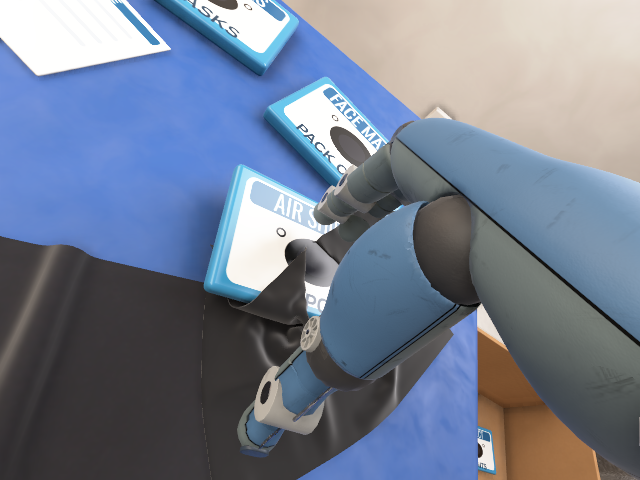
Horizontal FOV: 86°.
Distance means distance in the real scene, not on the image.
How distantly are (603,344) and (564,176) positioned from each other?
45 millimetres

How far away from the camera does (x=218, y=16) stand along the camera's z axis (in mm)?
455

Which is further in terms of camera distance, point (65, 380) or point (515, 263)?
point (65, 380)

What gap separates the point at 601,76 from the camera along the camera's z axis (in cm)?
159.2

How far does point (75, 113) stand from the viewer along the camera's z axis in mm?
317

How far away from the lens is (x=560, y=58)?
1.58m

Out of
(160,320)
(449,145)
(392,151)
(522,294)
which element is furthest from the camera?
(160,320)

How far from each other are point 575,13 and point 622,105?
52.3 cm

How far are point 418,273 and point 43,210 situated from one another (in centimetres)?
29.4

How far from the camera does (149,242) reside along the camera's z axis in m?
0.30

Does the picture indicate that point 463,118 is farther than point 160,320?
Yes

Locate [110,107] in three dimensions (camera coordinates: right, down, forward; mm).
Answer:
(-205, -130, 338)

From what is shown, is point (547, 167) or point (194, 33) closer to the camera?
point (547, 167)

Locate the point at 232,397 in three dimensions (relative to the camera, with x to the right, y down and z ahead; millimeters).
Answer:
(-70, 126, 277)

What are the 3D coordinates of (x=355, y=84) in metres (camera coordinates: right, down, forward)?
(0.063, -0.276, 0.612)

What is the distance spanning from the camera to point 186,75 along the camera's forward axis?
40.9 centimetres

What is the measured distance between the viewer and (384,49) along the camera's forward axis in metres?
1.77

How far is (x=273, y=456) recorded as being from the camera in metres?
0.28

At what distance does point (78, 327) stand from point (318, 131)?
0.34m

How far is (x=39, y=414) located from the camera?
216 mm

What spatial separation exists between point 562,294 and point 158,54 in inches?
18.28

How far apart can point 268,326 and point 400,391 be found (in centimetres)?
16.5

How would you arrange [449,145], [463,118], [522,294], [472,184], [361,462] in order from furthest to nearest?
[463,118], [361,462], [449,145], [472,184], [522,294]
